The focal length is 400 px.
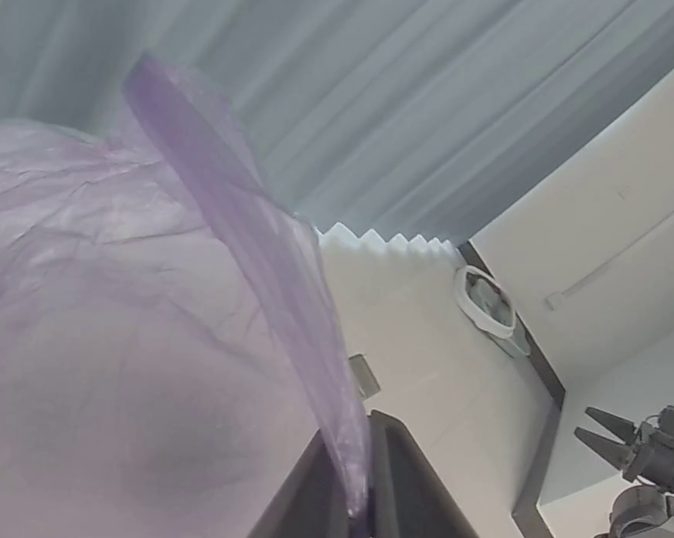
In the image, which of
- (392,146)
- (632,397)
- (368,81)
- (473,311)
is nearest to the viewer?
(368,81)

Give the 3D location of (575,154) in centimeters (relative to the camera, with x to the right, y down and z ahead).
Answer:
(134.1, -61.3, 196.2)

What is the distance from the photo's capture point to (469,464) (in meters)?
1.175

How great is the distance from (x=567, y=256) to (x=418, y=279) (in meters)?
0.989

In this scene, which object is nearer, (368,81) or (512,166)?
(368,81)

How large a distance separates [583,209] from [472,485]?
1.598 m

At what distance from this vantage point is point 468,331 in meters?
1.769

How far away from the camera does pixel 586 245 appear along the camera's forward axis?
6.458 ft

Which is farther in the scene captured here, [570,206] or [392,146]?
[570,206]

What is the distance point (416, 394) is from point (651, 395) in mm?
993

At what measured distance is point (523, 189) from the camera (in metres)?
1.997

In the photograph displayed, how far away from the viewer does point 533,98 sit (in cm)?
112.6

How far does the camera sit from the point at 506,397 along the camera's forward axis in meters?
1.640

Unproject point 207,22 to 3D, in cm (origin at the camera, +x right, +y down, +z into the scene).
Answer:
(-21.7, -39.7, 56.1)

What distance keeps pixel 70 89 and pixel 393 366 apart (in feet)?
3.552

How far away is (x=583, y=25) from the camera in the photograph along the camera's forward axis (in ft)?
2.941

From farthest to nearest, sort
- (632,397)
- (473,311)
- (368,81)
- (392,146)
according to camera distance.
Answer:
(473,311) → (632,397) → (392,146) → (368,81)

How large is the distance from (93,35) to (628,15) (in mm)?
1433

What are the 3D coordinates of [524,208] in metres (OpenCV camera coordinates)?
(1.078, -0.333, 2.141)

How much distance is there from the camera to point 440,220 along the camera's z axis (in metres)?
1.759

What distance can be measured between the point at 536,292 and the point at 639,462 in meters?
1.945

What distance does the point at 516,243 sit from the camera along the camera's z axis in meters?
2.185
